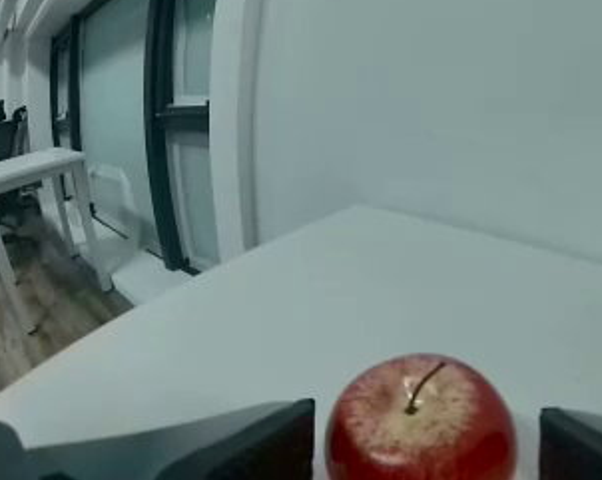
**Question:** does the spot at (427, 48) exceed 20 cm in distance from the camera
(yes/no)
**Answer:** yes

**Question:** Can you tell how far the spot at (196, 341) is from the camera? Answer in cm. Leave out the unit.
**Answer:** 26.7

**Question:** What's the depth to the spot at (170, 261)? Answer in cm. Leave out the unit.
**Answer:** 170.2

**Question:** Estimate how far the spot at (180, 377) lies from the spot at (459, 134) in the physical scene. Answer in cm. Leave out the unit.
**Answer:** 49.2

